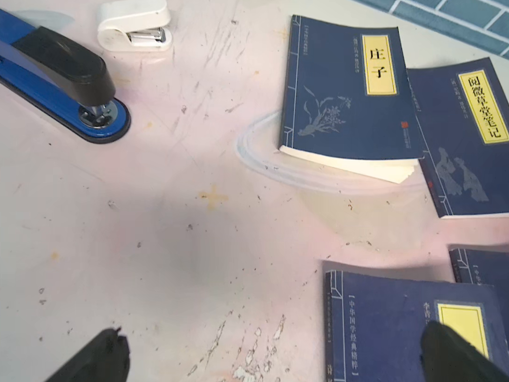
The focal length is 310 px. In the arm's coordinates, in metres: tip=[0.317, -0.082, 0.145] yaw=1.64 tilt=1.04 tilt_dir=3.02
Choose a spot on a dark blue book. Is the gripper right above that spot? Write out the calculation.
Dark blue book: at (478, 165)
Going straight down, the gripper lands at: (211, 344)
Offset right in the picture ≈ 0.270 m
Offset up in the picture ≈ 0.157 m
Picture right, in the arm's axes = (cos(yaw), sin(yaw)) = (cos(1.64), sin(1.64)) = (-0.069, 0.998)
Picture up, in the arm's axes = (-sin(yaw), cos(yaw)) = (-0.998, -0.069)
Move = offset right × picture right + offset up × picture up = 0.270 × (-0.069, 0.998) + 0.157 × (-0.998, -0.069) = (-0.175, 0.259) m
Target = tip + move = (0.317, -0.082) + (-0.175, 0.259) = (0.142, 0.177) m
Distance to move = √((-0.175)² + 0.259²) = 0.313 m
Lined up (within 0.02 m)? 0.313 ≥ 0.02, so no
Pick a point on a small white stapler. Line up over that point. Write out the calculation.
Small white stapler: at (133, 22)
Going straight down, the gripper lands at: (211, 344)
Offset right in the picture ≈ -0.094 m
Offset up in the picture ≈ 0.230 m
Picture right, in the arm's axes = (cos(yaw), sin(yaw)) = (cos(1.64), sin(1.64)) = (-0.069, 0.998)
Picture up, in the arm's axes = (-sin(yaw), cos(yaw)) = (-0.998, -0.069)
Move = offset right × picture right + offset up × picture up = -0.094 × (-0.069, 0.998) + 0.230 × (-0.998, -0.069) = (-0.223, -0.110) m
Target = tip + move = (0.317, -0.082) + (-0.223, -0.110) = (0.094, -0.192) m
Distance to move = √((-0.223)² + (-0.110)²) = 0.249 m
Lined up before the move (within 0.02 m)? 0.249 ≥ 0.02, so no
